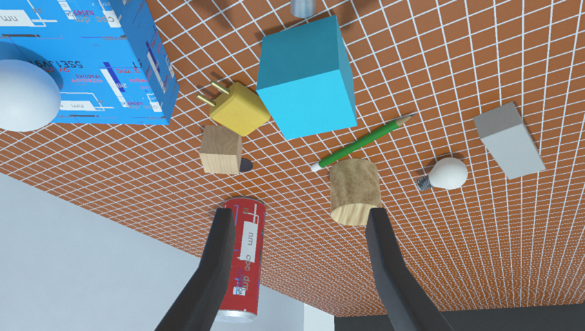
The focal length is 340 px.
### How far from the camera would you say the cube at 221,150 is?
284 millimetres

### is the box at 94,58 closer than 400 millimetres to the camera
yes

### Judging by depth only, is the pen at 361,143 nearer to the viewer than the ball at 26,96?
no

